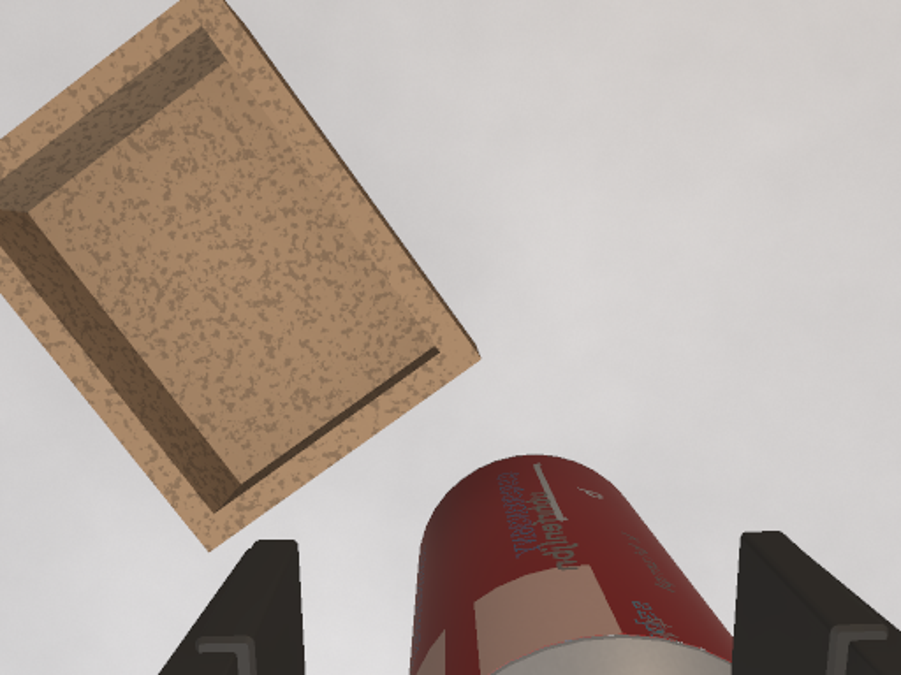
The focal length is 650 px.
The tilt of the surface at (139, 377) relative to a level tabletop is 90 deg.
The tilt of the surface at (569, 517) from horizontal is 90 deg.
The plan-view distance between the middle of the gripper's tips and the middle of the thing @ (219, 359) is 8.6 cm.
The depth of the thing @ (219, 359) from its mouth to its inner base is 2.4 cm.
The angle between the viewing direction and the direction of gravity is 7 deg.
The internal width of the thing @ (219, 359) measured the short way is 7.7 cm.
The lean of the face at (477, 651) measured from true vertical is 0 deg.
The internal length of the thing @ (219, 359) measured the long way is 10.3 cm.
